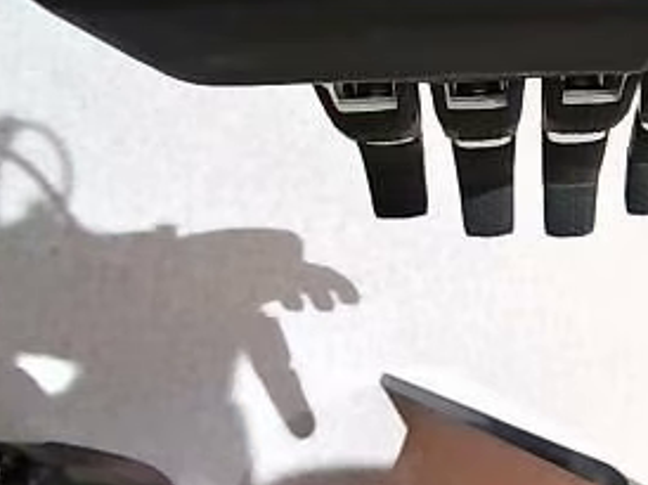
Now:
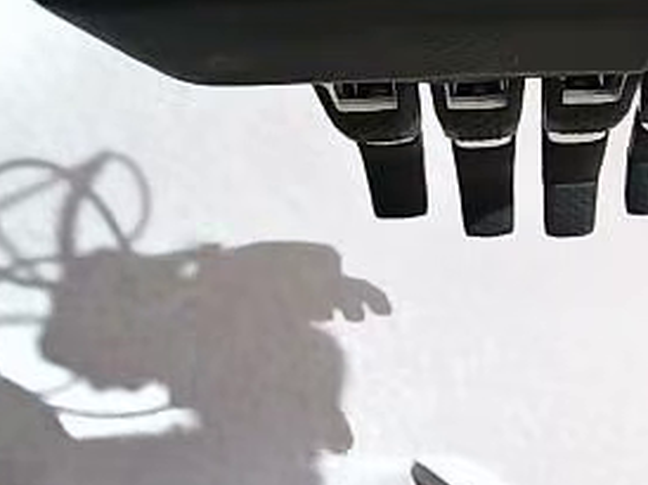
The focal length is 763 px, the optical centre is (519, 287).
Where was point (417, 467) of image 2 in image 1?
[386, 377]
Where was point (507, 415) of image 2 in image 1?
[466, 321]
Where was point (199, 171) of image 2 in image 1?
[135, 110]
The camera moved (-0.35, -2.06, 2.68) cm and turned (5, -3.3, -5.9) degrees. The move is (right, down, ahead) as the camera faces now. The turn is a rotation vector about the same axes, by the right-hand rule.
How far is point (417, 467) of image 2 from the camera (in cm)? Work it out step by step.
Same point in image 1: (386, 377)
Lens distortion: small
Corrected for the turn = (386, 377) rotated by (-5, 3.3, 5.9) degrees = (417, 432)
Disparity in y = 432 − 467 = -35 px
Pixels from centre = 432 − 287 = 145 px
Depth = (focal length × move down − pixels from centre × move ahead) / disparity = (763 × (-2.06) − 145 × 2.68) / (-35) = (-1571.78 − 388.6) / (-35) = -1960.38 / (-35) = 56.0 cm
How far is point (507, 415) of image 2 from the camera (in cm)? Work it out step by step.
Same point in image 1: (466, 321)
Lens distortion: small
Corrected for the turn = (466, 321) rotated by (-5, 3.3, 5.9) degrees = (503, 384)
Disparity in y = 384 − 415 = -31 px
Pixels from centre = 384 − 287 = 97 px
Depth = (focal length × move down − pixels from centre × move ahead) / disparity = (763 × (-2.06) − 97 × 2.68) / (-31) = (-1571.78 − 259.96) / (-31) = -1831.74 / (-31) = 59.1 cm
